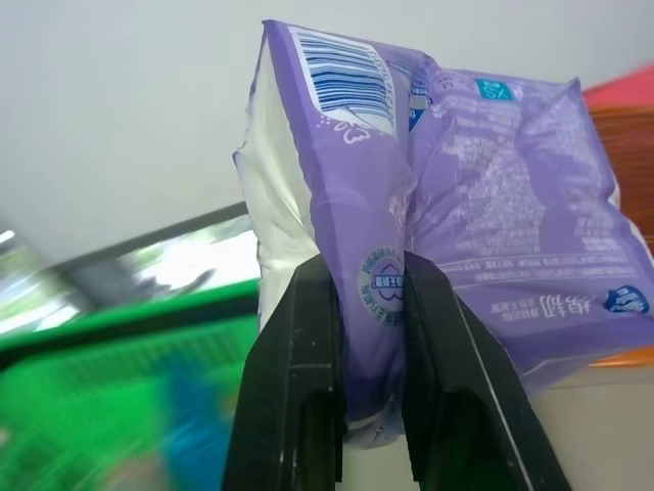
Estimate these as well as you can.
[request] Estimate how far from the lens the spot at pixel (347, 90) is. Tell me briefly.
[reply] Looks like 97 mm.
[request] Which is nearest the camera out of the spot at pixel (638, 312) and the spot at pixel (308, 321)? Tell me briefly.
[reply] The spot at pixel (308, 321).
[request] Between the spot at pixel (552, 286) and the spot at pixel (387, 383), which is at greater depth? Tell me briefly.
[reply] That's the spot at pixel (552, 286).
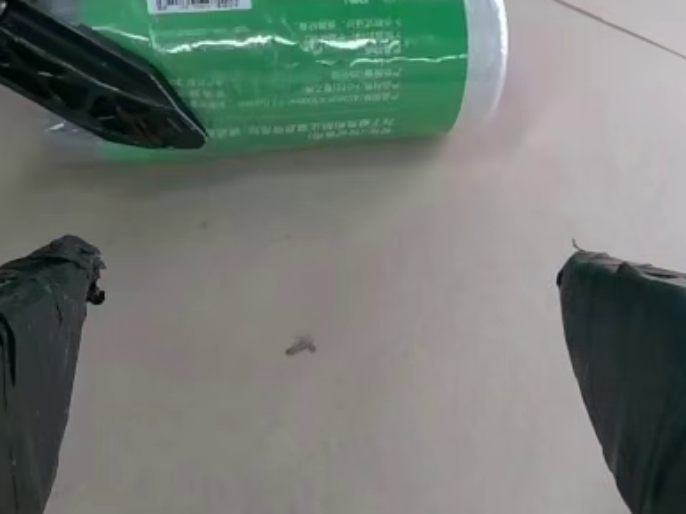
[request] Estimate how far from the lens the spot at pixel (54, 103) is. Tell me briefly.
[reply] Looks like 189 mm.
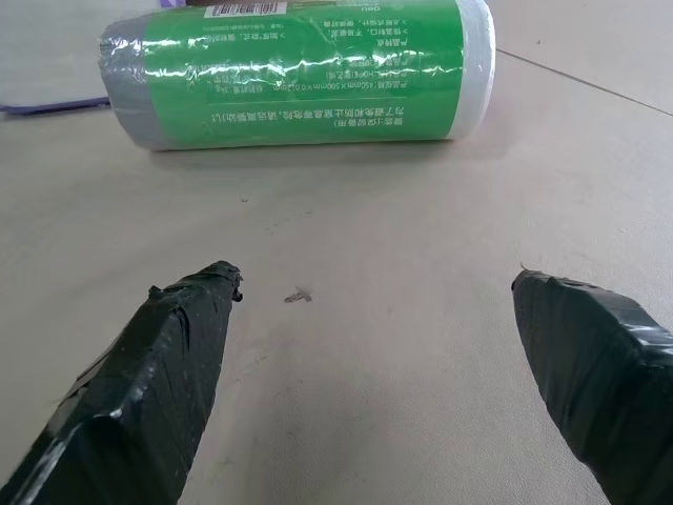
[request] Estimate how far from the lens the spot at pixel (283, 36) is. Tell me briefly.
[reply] Looks like 162 mm.
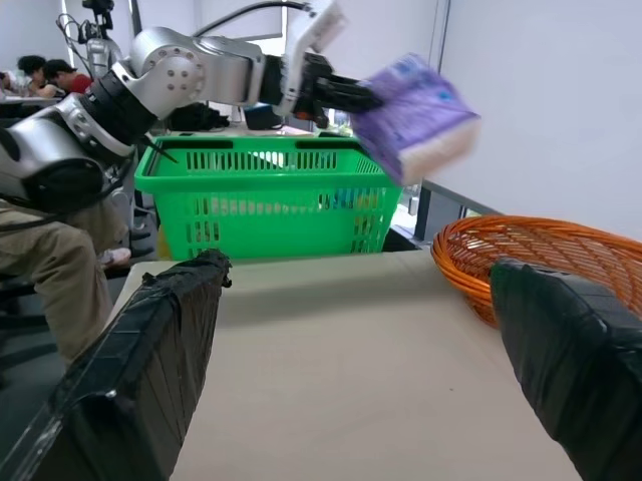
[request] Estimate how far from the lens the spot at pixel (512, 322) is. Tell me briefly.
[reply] Looks like 90 mm.
